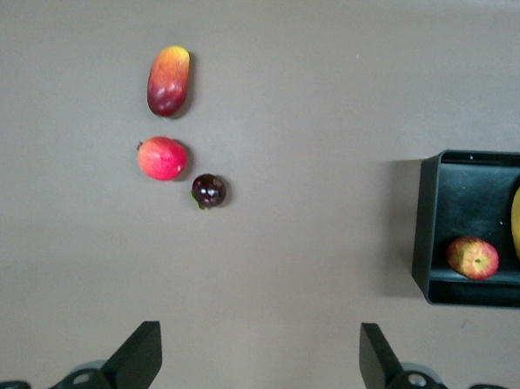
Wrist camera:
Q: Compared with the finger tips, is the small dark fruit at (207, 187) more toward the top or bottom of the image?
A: The small dark fruit at (207, 187) is closer to the top edge than the finger tips.
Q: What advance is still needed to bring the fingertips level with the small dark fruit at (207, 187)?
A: The small dark fruit at (207, 187) lies ahead of the gripper tips, along the gripper axis, by 42.3 cm.
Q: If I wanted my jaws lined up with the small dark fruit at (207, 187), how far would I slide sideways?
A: The left-right offset of the small dark fruit at (207, 187) with respect to the end effector is 11.7 cm to the left.
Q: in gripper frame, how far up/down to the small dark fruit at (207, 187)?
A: For the arm to point straight at the small dark fruit at (207, 187), its up/down shift in the gripper's frame is 6.8 cm up.
